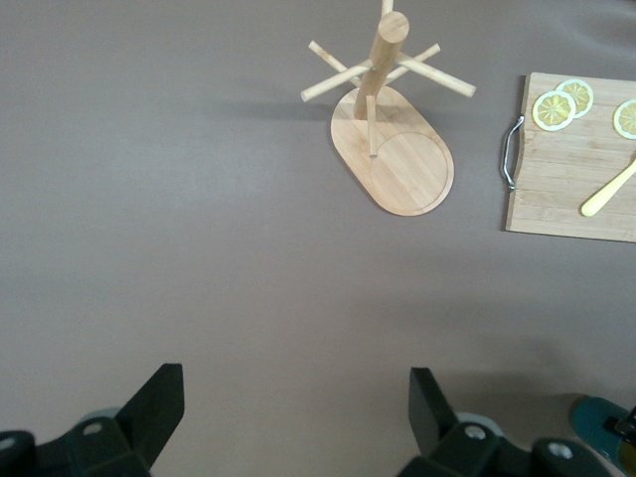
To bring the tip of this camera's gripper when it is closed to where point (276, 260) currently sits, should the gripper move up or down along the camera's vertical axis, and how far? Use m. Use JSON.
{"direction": "up", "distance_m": 0.033}

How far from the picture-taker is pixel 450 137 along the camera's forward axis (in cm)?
59.5

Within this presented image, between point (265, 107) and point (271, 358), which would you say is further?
point (271, 358)

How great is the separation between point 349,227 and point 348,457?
39.0 cm

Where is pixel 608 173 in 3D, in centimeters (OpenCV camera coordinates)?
(43.8, -10.6, 58.2)

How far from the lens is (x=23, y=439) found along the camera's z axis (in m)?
0.098

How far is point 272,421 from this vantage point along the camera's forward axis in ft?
2.107

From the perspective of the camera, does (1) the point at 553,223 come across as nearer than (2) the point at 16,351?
Yes

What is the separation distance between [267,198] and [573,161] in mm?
472

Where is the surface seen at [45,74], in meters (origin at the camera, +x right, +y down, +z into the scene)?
(-0.426, -0.260, 0.589)

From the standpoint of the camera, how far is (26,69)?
1.932ft

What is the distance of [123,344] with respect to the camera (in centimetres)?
63.1

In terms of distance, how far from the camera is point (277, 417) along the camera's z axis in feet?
2.105

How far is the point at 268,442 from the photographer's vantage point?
0.646 meters

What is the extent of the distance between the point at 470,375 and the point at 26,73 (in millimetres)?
850

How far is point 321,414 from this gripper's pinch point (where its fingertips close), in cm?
52.7

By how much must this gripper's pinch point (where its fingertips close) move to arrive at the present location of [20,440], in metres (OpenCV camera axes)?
(-0.066, -0.012, -0.066)

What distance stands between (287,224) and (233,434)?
0.367m

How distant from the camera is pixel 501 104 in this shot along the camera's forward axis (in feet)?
1.934

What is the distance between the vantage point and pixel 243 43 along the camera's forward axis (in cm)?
58.4

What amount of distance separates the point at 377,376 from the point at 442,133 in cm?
40.2

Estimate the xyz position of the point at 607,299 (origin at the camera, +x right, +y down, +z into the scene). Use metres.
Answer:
(0.464, 0.092, 0.618)

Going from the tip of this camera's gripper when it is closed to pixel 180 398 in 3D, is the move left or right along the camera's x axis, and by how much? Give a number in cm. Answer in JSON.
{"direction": "left", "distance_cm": 4.5}

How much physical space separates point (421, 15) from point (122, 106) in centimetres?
48.0
